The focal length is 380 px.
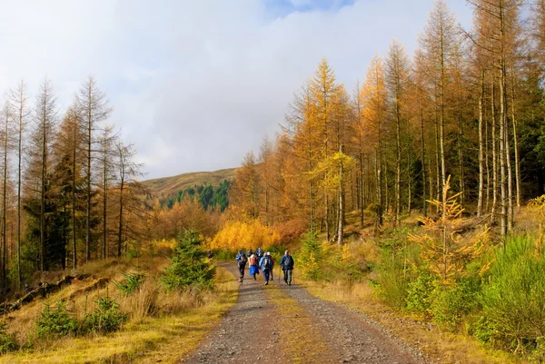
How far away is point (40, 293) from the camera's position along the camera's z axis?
62.7 ft

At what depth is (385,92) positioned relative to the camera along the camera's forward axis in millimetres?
25953

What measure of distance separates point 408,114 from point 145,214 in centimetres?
2020

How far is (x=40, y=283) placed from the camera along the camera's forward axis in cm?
2139

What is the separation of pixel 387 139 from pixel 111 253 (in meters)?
26.7

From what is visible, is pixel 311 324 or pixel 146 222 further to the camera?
pixel 146 222

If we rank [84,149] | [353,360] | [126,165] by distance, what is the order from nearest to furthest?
[353,360] → [84,149] → [126,165]

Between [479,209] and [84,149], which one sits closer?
[479,209]

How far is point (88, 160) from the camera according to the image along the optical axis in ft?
77.5

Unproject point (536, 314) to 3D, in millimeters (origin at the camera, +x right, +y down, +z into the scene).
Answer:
(3718, 1868, 5301)

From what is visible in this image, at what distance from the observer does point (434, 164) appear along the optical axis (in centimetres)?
2962

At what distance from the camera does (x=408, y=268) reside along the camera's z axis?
31.6 feet

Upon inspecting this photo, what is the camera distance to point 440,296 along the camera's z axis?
7414 mm

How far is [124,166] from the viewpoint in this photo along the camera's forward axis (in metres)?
28.2

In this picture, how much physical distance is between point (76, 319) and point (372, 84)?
26.3 meters

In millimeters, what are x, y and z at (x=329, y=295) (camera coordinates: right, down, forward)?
(2002, 4003, 13266)

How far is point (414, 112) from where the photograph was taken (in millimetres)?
20859

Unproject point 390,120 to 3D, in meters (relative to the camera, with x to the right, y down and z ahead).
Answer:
(7.79, -4.09, 24.91)

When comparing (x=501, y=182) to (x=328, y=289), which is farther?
(x=328, y=289)

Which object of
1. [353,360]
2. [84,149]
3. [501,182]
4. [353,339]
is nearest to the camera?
[353,360]

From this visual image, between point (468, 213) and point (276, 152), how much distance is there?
2594 cm

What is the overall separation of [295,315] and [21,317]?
829cm

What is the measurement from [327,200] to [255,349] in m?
19.9
